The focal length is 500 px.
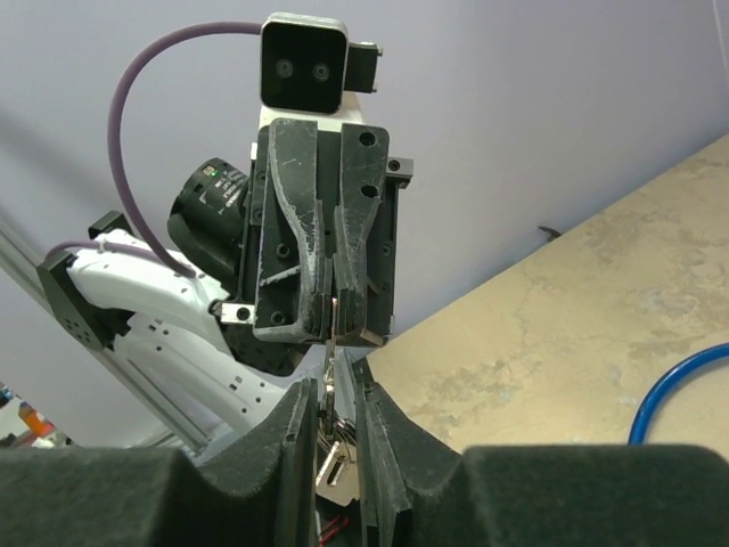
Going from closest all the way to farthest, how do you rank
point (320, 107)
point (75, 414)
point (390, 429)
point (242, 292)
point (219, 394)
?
point (390, 429) → point (242, 292) → point (320, 107) → point (219, 394) → point (75, 414)

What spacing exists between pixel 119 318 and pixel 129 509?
513mm

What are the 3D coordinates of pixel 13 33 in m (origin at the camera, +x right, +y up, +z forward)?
(-0.432, 0.295, 0.588)

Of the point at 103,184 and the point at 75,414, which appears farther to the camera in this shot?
the point at 75,414

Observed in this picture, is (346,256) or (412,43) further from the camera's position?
(412,43)

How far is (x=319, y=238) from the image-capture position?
169mm

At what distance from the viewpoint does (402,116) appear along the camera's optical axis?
28.22 inches

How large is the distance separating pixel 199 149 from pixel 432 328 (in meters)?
0.44

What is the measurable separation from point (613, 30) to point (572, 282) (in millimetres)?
368

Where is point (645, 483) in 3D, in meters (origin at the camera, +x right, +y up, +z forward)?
(0.019, -0.014, 0.033)

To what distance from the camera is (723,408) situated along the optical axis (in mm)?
460

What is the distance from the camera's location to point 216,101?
2.175ft

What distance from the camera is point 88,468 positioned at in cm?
3.2

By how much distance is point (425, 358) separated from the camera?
738mm

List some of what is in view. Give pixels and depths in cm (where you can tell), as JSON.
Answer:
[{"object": "thin silver key", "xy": [334, 325], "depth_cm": 14.6}, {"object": "ring", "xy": [345, 431]}]

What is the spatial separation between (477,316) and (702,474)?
73.3cm

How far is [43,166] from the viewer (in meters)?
0.66

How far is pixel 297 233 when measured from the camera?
175mm
